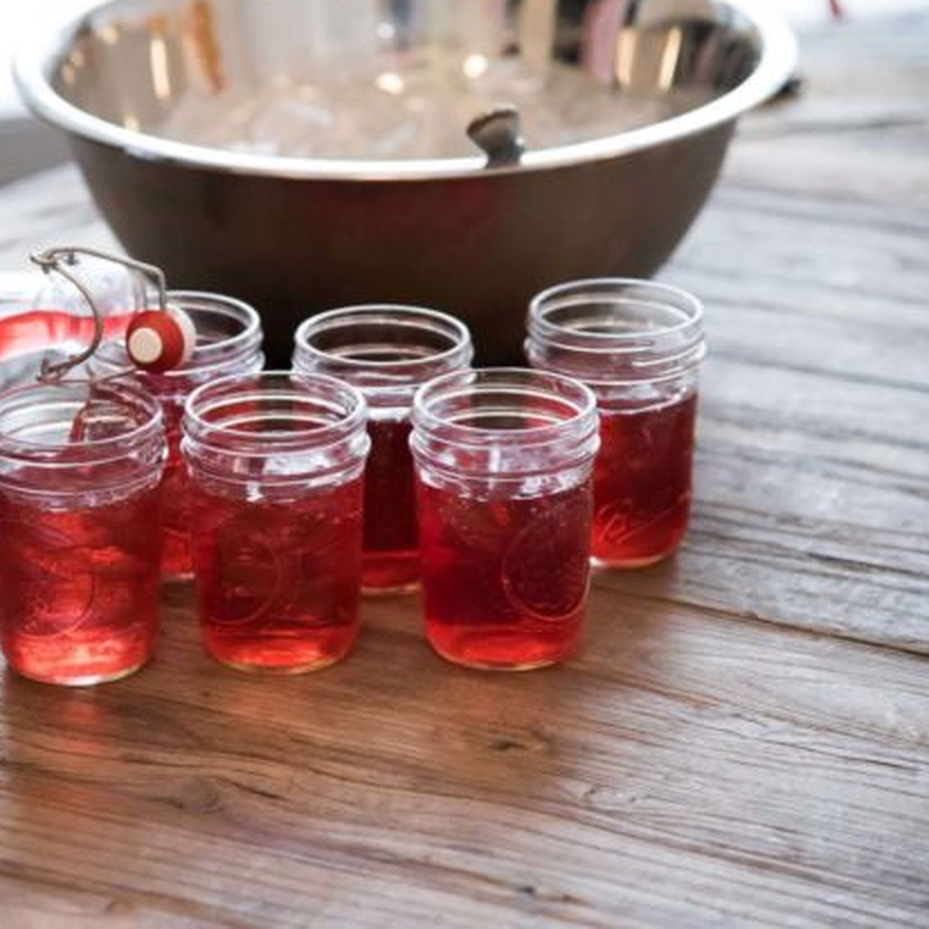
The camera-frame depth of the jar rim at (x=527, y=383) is 1.109 meters.
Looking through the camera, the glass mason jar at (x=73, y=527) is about 1.072 meters away.
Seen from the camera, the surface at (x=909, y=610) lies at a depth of 1.113 meters.
